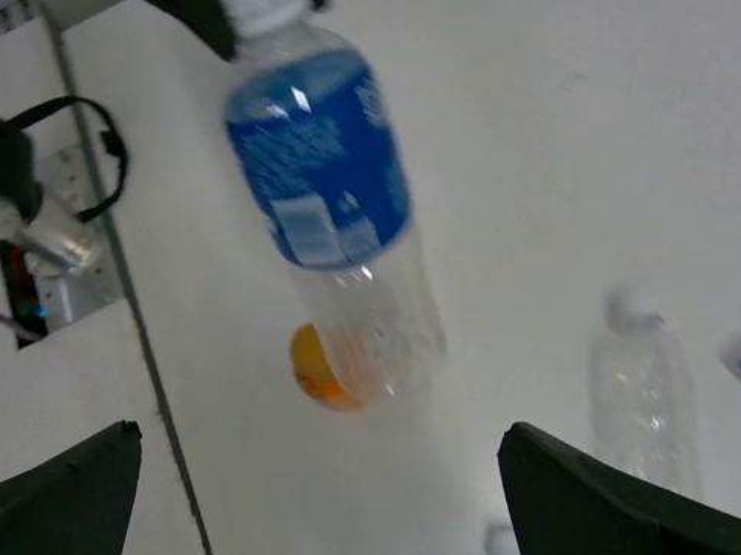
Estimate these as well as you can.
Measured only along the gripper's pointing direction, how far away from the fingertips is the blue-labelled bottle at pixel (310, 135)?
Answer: 11.5 cm.
